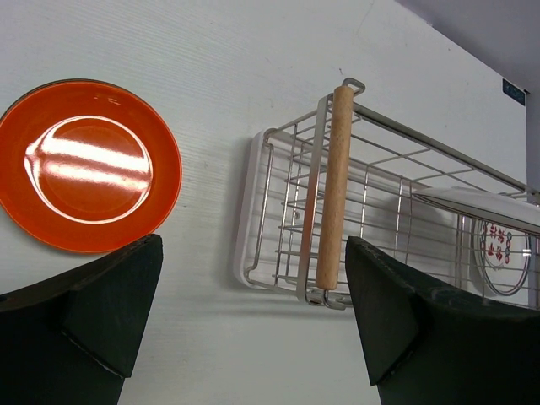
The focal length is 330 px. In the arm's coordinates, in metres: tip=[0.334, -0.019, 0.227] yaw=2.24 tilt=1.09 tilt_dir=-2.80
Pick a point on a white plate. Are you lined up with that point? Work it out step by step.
White plate: pixel (520, 215)
Where the gripper would land if lowered straight down: (147, 243)
Offset right in the image ≈ 0.335 m
Offset up in the image ≈ 0.028 m
Image right, in the arm's axes = (cos(yaw), sin(yaw)) = (cos(2.24), sin(2.24)) = (-0.620, 0.784)
Image up, in the arm's axes = (-sin(yaw), cos(yaw)) = (-0.784, -0.620)
Move = offset right × image right + offset up × image up = 0.335 × (-0.620, 0.784) + 0.028 × (-0.784, -0.620) = (-0.230, 0.245) m
Goal = tip + move = (0.334, -0.019) + (-0.230, 0.245) = (0.104, 0.226) m
Length of the move = √((-0.230)² + 0.245²) = 0.336 m
Lined up (within 0.02 m)? 0.336 ≥ 0.02, so no
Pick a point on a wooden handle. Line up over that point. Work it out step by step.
Wooden handle: pixel (329, 259)
Where the gripper would land if lowered straight down: (147, 243)
Offset right in the image ≈ 0.079 m
Offset up in the image ≈ -0.011 m
Image right, in the arm's axes = (cos(yaw), sin(yaw)) = (cos(2.24), sin(2.24)) = (-0.620, 0.784)
Image up, in the arm's axes = (-sin(yaw), cos(yaw)) = (-0.784, -0.620)
Move = offset right × image right + offset up × image up = 0.079 × (-0.620, 0.784) + (-0.011) × (-0.784, -0.620) = (-0.040, 0.069) m
Goal = tip + move = (0.334, -0.019) + (-0.040, 0.069) = (0.294, 0.050) m
Length of the move = √((-0.040)² + 0.069²) = 0.080 m
Already lined up (within 0.02 m)? 0.080 ≥ 0.02, so no
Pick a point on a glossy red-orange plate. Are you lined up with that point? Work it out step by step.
Glossy red-orange plate: pixel (90, 173)
Where the gripper would land if lowered straight down: (147, 243)
Offset right in the image ≈ -0.056 m
Offset up in the image ≈ 0.065 m
Image right, in the arm's axes = (cos(yaw), sin(yaw)) = (cos(2.24), sin(2.24)) = (-0.620, 0.784)
Image up, in the arm's axes = (-sin(yaw), cos(yaw)) = (-0.784, -0.620)
Move = offset right × image right + offset up × image up = -0.056 × (-0.620, 0.784) + 0.065 × (-0.784, -0.620) = (-0.016, -0.084) m
Goal = tip + move = (0.334, -0.019) + (-0.016, -0.084) = (0.318, -0.103) m
Length of the move = √((-0.016)² + (-0.084)²) = 0.086 m
Lined up (within 0.02 m)? 0.086 ≥ 0.02, so no
